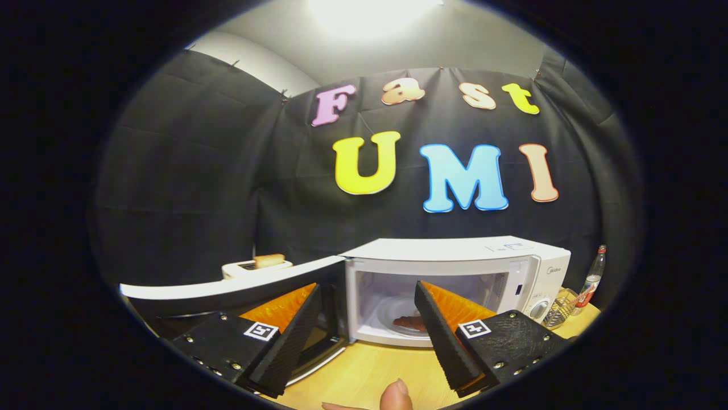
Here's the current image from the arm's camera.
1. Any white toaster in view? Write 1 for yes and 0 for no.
1
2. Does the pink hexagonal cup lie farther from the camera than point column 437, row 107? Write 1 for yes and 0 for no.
I can't find the pink hexagonal cup in this picture.
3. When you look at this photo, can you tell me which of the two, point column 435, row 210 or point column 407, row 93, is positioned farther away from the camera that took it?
Point column 407, row 93
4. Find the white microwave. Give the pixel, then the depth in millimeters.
column 500, row 262, 191 millimetres
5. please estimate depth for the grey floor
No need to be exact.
I'd need a view that shows the grey floor, and this one doesn't.
